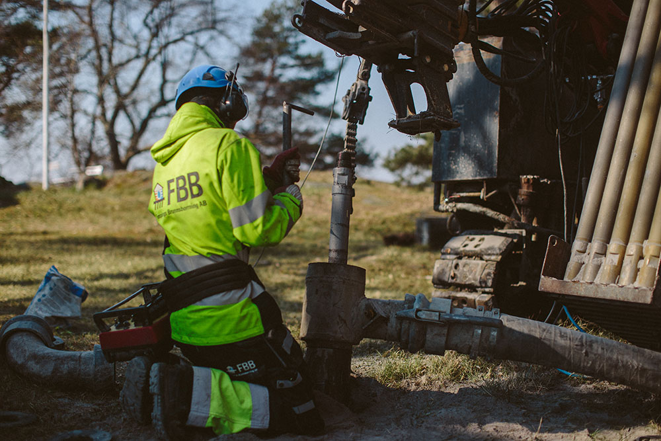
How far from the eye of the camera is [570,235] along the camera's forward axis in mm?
4805

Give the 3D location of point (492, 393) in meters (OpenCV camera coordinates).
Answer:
(1.05, 1.12, 3.72)

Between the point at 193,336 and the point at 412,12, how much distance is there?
2234 millimetres

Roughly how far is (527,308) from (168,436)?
3128mm

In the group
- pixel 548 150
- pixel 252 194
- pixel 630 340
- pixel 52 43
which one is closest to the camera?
pixel 252 194

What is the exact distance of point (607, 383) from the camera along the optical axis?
3.94m

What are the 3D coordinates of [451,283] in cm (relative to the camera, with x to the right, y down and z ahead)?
(96, 50, 457)

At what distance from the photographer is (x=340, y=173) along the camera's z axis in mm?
3525

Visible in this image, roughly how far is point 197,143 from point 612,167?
241 cm

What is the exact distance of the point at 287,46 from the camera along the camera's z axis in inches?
1048

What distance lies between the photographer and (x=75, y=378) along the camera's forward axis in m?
3.55

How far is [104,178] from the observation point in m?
20.0

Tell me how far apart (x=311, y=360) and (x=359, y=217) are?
1247 cm

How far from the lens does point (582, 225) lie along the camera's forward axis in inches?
137

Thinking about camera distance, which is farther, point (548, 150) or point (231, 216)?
point (548, 150)

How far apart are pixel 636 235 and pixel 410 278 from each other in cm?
578

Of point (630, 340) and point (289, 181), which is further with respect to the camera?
point (630, 340)

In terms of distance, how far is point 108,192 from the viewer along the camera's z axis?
18078mm

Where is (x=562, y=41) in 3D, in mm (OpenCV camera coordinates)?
(1774, -1368, 4387)

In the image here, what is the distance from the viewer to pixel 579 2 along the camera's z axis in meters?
4.12

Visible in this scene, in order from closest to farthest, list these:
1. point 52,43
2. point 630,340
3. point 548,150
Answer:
point 630,340
point 548,150
point 52,43

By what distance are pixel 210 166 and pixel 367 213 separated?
537 inches

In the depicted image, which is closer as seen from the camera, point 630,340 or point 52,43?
point 630,340
